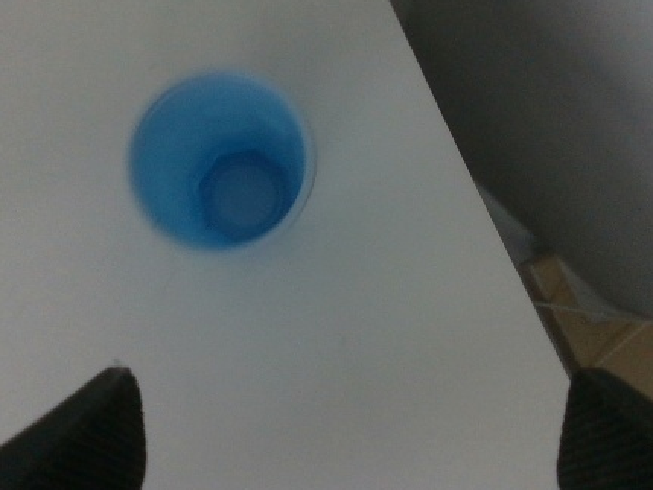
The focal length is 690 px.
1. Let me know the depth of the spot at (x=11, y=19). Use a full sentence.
The z-distance from the camera to the spot at (x=11, y=19) is 33.8 cm.
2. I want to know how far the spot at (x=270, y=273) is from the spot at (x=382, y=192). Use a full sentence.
Taking depth into account, the spot at (x=270, y=273) and the spot at (x=382, y=192) are 6.5 cm apart.
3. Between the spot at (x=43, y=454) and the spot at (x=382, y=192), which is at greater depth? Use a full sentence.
When the spot at (x=43, y=454) and the spot at (x=382, y=192) are compared by camera distance, the farther is the spot at (x=382, y=192).
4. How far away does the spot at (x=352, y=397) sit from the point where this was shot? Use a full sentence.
From where the picture was taken, the spot at (x=352, y=397) is about 31.5 cm away.
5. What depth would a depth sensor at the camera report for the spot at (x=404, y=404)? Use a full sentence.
The spot at (x=404, y=404) lies at roughly 31.4 cm from the camera.
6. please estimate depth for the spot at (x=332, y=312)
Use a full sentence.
Looking through the camera, the spot at (x=332, y=312) is about 31.9 cm away.
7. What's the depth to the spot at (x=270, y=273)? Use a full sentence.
The depth at the spot at (x=270, y=273) is 32.2 cm.
